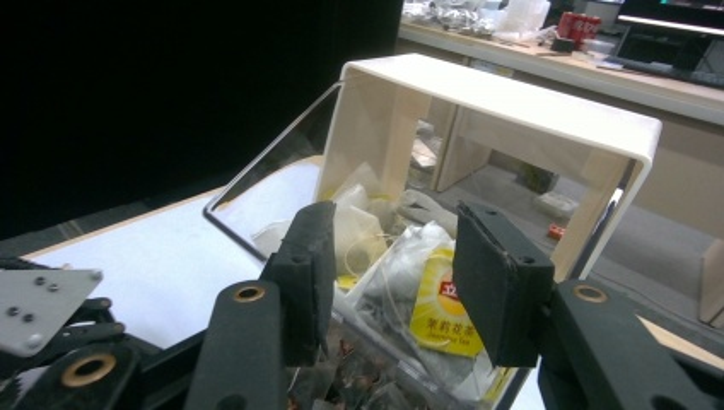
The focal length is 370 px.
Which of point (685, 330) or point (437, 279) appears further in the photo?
point (685, 330)

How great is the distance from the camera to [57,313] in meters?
0.20

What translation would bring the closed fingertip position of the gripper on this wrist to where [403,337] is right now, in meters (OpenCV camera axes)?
(0.005, 0.037, 0.009)

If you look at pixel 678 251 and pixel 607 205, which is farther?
pixel 678 251

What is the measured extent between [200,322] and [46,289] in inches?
6.18

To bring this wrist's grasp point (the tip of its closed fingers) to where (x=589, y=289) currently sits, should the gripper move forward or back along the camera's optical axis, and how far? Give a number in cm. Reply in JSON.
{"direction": "back", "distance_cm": 4.5}

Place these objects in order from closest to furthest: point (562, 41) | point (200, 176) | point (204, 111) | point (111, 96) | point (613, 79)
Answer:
point (111, 96) < point (204, 111) < point (200, 176) < point (613, 79) < point (562, 41)

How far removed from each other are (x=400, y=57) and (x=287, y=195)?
0.10 meters

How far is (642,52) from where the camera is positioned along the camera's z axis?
3.07 meters

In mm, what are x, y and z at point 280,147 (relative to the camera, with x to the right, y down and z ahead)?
(-37, -26, 169)

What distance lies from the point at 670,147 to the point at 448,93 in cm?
142.1

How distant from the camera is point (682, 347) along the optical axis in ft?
1.31

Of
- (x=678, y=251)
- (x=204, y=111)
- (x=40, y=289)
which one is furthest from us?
(x=678, y=251)

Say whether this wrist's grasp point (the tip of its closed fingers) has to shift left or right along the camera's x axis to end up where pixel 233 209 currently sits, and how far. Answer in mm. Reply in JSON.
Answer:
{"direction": "left", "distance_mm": 64}

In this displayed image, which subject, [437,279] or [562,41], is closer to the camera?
[437,279]

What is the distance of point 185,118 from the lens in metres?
0.96

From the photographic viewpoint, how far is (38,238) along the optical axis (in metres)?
1.19

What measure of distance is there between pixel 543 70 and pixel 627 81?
25.6 cm

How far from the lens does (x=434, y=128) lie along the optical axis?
0.22 m

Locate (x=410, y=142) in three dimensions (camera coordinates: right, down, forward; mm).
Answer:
(32, -40, 242)

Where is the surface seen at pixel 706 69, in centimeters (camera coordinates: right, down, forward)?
(133.1, -52.3, 142.7)

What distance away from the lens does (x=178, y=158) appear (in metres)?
1.01

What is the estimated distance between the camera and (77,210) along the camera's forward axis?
3.174ft

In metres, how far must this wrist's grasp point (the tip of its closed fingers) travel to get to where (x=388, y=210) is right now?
0.08

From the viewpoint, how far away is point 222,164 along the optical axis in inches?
44.67

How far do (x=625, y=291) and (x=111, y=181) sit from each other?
5.760 ft

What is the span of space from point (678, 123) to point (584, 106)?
4.429 feet
